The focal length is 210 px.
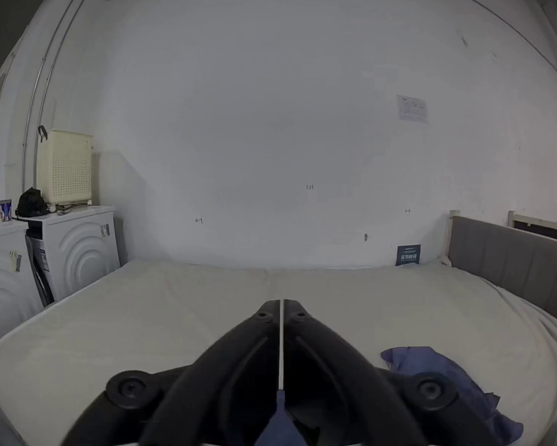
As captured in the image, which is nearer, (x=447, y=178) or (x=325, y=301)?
(x=325, y=301)

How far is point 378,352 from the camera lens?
1.641 ft

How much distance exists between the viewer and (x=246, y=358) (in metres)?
0.067

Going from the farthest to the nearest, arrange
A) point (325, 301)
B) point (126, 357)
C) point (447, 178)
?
1. point (447, 178)
2. point (325, 301)
3. point (126, 357)

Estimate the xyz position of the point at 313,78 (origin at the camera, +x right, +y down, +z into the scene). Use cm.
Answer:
(20.5, -83.6, 103.5)

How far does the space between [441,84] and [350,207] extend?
1.137 m

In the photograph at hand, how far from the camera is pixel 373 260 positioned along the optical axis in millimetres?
1198

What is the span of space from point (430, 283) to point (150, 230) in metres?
1.662

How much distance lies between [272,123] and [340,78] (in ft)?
1.655

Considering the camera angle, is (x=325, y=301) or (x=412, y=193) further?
(x=412, y=193)

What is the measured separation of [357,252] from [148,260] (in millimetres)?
1344

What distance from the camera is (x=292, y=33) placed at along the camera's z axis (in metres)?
0.974

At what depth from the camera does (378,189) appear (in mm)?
1129

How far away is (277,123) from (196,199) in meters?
0.644

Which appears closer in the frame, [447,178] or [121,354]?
[121,354]

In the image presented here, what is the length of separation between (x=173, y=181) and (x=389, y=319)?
131.1 centimetres

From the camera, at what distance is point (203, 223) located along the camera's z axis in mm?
1214

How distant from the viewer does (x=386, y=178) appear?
111.5 centimetres

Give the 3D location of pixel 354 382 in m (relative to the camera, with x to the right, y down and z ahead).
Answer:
(0.022, 0.048, 0.050)

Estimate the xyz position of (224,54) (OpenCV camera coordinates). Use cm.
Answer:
(-34.7, -105.1, 102.3)

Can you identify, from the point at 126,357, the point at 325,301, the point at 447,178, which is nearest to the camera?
the point at 126,357

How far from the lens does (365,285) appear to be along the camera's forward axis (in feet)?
3.043

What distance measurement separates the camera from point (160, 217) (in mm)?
1227
